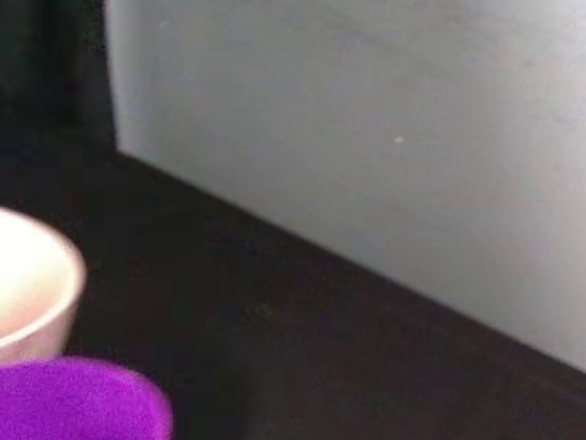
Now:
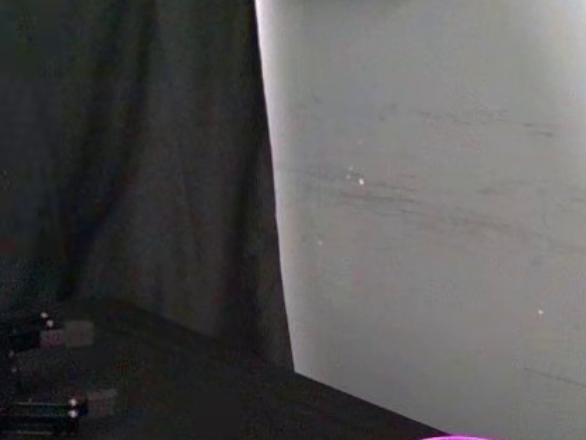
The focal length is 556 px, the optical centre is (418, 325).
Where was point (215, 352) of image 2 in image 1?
[6, 108]
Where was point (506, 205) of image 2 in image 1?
[378, 12]
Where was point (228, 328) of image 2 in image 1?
[38, 107]
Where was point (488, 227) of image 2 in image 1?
[356, 34]
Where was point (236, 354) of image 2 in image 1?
[35, 115]
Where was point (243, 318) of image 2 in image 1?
[58, 97]
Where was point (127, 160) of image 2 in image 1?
out of view
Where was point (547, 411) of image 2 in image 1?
[391, 246]
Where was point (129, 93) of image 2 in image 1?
out of view
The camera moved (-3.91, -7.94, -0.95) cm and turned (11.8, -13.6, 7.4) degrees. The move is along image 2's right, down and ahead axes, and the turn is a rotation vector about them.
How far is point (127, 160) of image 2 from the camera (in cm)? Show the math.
Match in image 1: out of view, so can't triangulate
Depth by eye ≈ 82.2 cm
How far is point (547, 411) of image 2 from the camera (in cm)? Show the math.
Match in image 1: (391, 246)
Lens distortion: small
Without the rotation = (391, 246) rotated by (-11.8, 13.6, -7.4) degrees = (521, 356)
Parallax in y = 356 - 411 = -55 px
Pixels from centre = 356 - 325 = 31 px
Depth = (focal length × move down - pixels from centre × move ahead) / parallax = (556 × (-7.94) - 31 × (-0.95)) / (-55) = (-4414.64 - (-29.45)) / (-55) = -4385.19 / (-55) = 79.7 cm
